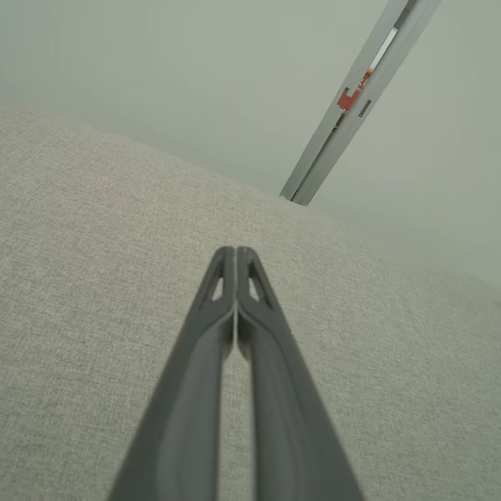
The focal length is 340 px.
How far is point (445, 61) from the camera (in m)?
0.62
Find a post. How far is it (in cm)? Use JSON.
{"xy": [351, 111], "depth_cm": 68.9}
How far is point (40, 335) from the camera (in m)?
0.19
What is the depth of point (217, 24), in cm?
60.7
